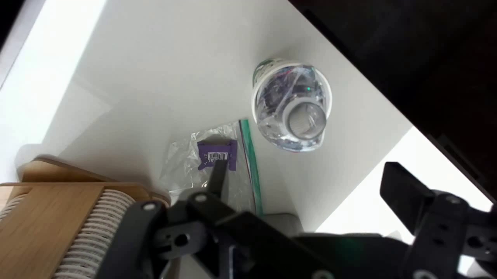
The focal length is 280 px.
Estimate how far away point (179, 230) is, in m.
0.112
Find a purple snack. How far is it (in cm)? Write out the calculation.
Position in the image: (212, 152)
Edges: (199, 155), (236, 155)
Span in pixels = 236 - 199 = 37 px
Real span ~ 5.7 cm
Distance = focal length * real span / span in pixels = 280 * 5.7 / 37 = 43.1 cm
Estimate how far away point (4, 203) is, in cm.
41.7
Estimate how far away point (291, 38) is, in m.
0.395
